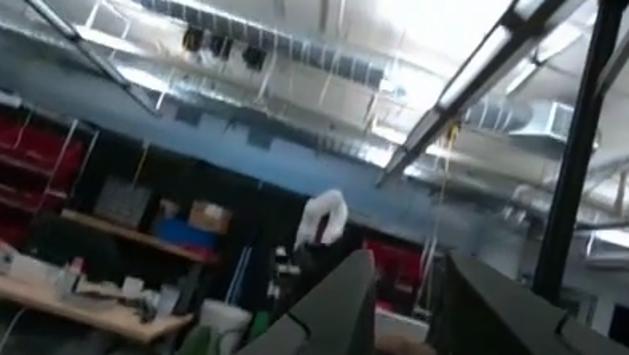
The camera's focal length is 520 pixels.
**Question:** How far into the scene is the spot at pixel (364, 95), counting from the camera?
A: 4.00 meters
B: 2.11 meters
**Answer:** A: 4.00 meters

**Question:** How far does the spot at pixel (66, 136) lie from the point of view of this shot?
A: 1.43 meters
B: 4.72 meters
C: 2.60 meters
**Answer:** B: 4.72 meters

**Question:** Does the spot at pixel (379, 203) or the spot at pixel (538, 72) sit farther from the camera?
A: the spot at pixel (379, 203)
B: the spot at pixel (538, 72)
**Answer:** A: the spot at pixel (379, 203)

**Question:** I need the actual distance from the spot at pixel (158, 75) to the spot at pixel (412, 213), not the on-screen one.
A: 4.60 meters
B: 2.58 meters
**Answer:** B: 2.58 meters

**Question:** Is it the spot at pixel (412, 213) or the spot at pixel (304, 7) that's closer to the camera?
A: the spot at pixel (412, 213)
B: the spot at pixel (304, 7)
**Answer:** B: the spot at pixel (304, 7)

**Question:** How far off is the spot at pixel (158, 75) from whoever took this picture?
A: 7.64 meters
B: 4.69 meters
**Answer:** B: 4.69 meters

